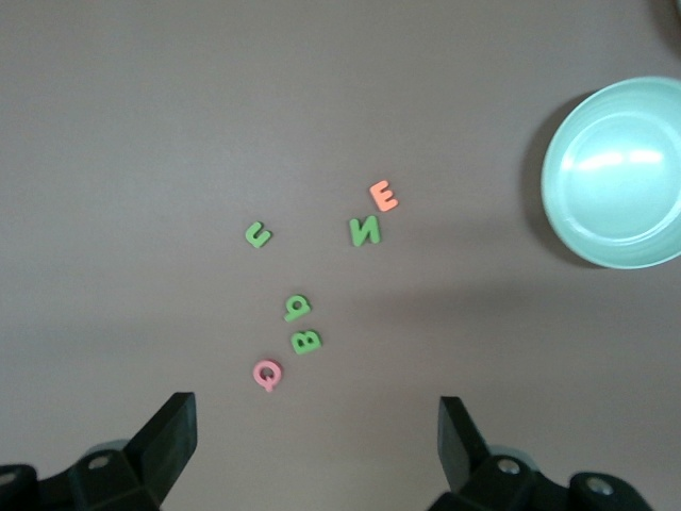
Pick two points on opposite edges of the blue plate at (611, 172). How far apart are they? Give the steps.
Actual size: about 19.1 cm
Edge pixels: (611, 85), (611, 266)
Apparent size = 266 - 85 = 181 px
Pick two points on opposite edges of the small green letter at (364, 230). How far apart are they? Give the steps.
Actual size: about 3.1 cm
Edge pixels: (351, 233), (379, 228)
Apparent size = sqrt((379 - 351)^2 + (233 - 228)^2) = 28 px
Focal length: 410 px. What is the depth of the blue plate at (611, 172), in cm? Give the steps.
Distance from the camera = focal length * actual size / apparent size = 410 * 19.1 / 181 = 43.3 cm
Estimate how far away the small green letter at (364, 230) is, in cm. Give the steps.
Distance from the camera = focal length * actual size / apparent size = 410 * 3.1 / 28 = 45.4 cm
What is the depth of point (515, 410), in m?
0.50
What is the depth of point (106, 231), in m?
0.48
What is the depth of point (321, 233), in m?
0.48
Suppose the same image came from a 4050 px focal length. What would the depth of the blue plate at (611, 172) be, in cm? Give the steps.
Distance from the camera = focal length * actual size / apparent size = 4050 * 19.1 / 181 = 427.4 cm
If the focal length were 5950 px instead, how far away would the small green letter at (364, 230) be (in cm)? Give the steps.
Distance from the camera = focal length * actual size / apparent size = 5950 * 3.1 / 28 = 658.8 cm
